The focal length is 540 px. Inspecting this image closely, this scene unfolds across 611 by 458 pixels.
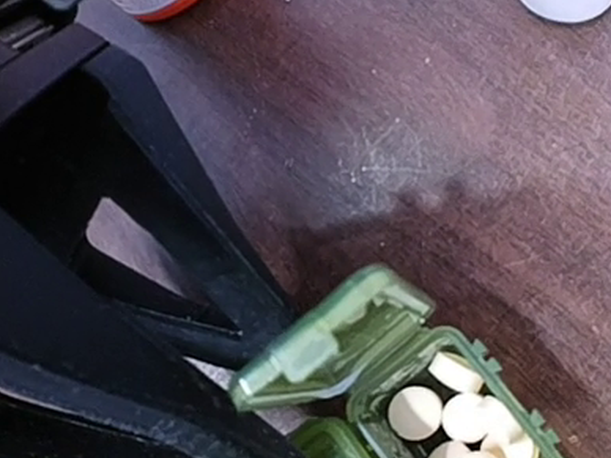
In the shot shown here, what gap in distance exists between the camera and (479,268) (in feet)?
0.394

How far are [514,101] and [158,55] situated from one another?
0.127 metres

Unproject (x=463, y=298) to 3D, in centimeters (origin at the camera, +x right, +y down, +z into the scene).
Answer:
(3.7, 1.6, 12.0)

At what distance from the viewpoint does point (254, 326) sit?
0.372 ft

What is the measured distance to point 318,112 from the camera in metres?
0.150

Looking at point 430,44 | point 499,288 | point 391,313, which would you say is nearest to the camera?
point 391,313

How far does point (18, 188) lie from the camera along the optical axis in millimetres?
94

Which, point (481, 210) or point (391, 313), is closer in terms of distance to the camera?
point (391, 313)

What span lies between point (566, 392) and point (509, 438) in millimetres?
22

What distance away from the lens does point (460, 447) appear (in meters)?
0.095

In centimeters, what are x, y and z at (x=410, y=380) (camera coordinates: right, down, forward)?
(2.1, 3.0, 10.3)

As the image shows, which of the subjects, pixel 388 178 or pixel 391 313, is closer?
pixel 391 313

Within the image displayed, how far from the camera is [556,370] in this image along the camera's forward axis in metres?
0.107

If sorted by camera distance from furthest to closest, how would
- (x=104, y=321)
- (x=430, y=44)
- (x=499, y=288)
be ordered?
(x=430, y=44), (x=499, y=288), (x=104, y=321)

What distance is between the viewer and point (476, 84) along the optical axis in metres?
0.132

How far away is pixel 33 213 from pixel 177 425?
5.4 cm

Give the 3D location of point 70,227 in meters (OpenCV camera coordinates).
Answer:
(-0.050, 0.000, 0.106)

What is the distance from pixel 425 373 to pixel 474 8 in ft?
0.331

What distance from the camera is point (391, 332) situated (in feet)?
0.322

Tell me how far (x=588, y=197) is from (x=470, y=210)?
0.095 feet

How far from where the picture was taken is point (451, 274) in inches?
4.82

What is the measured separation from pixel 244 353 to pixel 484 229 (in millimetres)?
63

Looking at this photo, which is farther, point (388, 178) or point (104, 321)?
point (388, 178)
